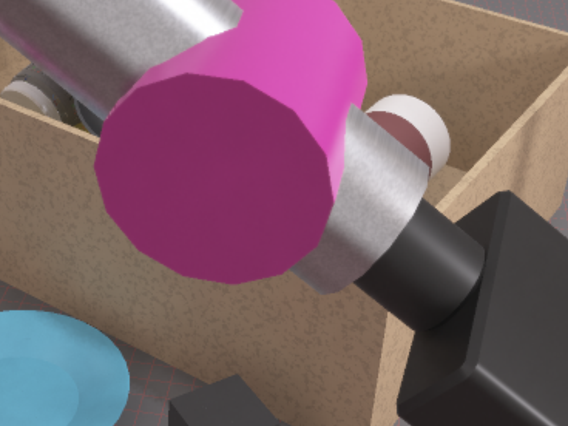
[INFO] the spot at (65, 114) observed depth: 1041 mm.
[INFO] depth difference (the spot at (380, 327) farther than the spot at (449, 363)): 285 mm.
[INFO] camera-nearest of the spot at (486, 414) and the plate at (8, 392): The spot at (486, 414).
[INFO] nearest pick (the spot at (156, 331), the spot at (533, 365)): The spot at (533, 365).
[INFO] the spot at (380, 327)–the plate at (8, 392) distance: 279 mm.
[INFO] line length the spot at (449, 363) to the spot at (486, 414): 23 mm.
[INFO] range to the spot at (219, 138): 395 mm.
